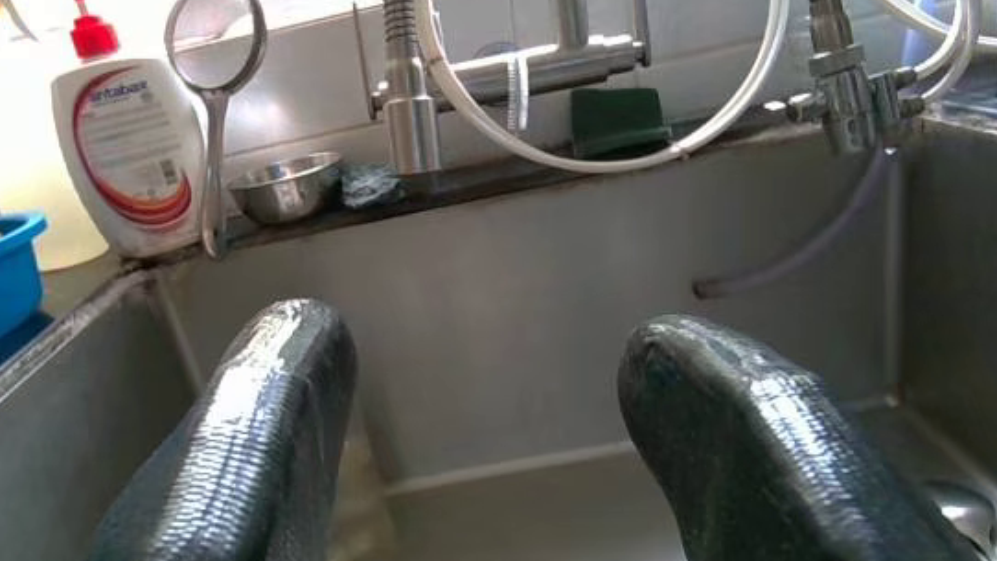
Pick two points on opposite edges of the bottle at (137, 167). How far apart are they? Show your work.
True size ≈ 16.0 cm
Edge pixels: (100, 17), (159, 252)
Size in pixels = √((159 − 100)² + (252 − 17)²) = 242 px
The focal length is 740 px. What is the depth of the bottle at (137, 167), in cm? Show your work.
Distance = focal length × true size / size in pixels = 740 × 16.0 / 242 = 48.9 cm
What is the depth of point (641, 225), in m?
0.508
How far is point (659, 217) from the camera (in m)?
0.506
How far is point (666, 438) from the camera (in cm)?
9.0
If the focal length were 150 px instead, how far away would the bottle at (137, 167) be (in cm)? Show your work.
Distance = focal length × true size / size in pixels = 150 × 16.0 / 242 = 9.9 cm
